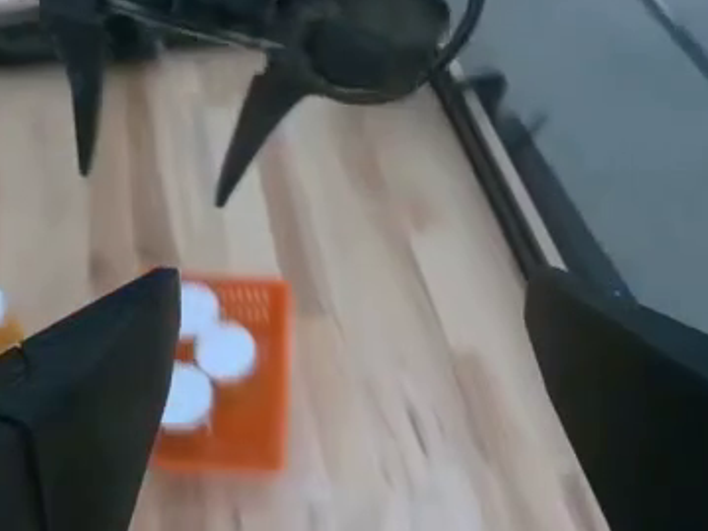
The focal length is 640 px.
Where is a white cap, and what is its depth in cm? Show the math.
Position in the image: (188, 403)
Endpoints: (182, 431), (197, 367)
Span in the image = √((197 - 182)² + (431 - 367)²) = 66 px
True span ≈ 4.5 cm
Distance from the camera = focal length × true span / span in the image = 640 × 4.5 / 66 = 43.6 cm
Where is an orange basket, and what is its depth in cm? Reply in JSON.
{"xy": [237, 443], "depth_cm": 50.5}
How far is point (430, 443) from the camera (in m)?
0.514
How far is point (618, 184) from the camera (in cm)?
180.1
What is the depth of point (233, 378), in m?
0.473
